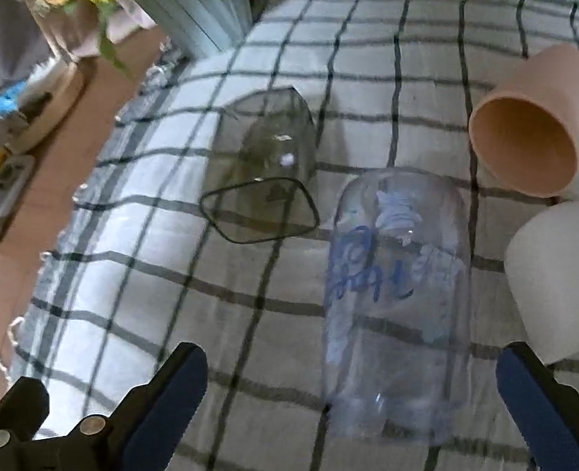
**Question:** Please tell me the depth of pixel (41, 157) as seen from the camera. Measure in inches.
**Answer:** Maybe 17.9 inches.

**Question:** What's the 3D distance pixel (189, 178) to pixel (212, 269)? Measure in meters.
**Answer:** Roughly 0.090 meters in a straight line.

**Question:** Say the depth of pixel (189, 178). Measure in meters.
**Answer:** I'd say 0.305 meters.

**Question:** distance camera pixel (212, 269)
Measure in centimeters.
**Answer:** I'd estimate 25.7 centimeters.

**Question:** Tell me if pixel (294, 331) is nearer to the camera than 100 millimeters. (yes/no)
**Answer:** no

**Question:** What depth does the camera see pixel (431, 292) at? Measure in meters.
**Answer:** It's 0.139 meters away.

